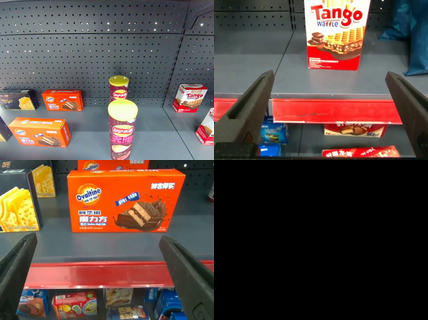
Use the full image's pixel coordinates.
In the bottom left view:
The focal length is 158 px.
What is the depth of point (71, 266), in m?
0.233
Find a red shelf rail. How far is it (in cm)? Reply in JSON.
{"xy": [90, 275], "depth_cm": 23.7}
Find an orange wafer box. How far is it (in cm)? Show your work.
Location: (124, 201)
Edge pixels: (69, 201), (177, 200)
Span in the image = sqrt((177 - 69)^2 + (201 - 200)^2) = 108 px
Real span: about 17.2 cm
Depth = focal length * real span / span in the image = 158 * 17.2 / 108 = 25.2 cm
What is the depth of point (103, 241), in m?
0.270
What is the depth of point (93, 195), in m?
0.250
